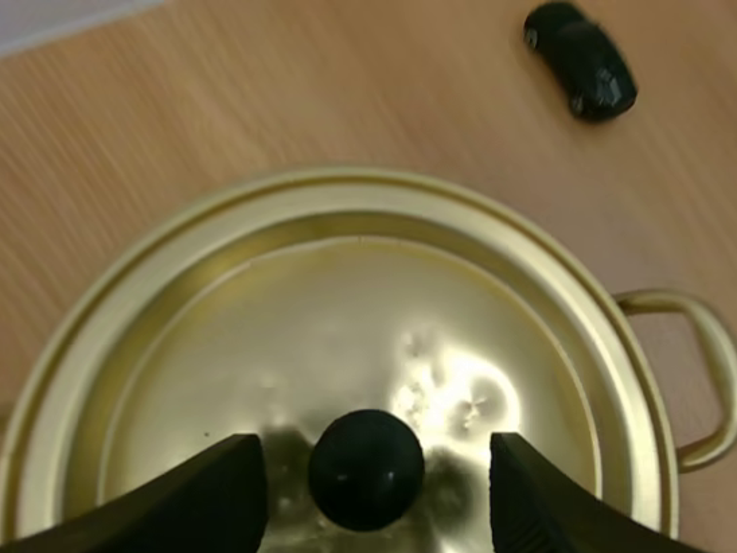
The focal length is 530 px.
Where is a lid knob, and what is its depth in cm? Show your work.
Location: (366, 470)
Opposite edges: (332, 522), (400, 420)
Span in pixels = √((400 - 332)² + (522 - 420)²) = 123 px
True span ≈ 2.7 cm
Distance from the camera = focal length · true span / span in pixels = 530 · 2.7 / 123 = 11.6 cm
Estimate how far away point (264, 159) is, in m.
0.229
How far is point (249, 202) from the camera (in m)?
0.147
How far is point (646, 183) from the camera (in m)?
0.257
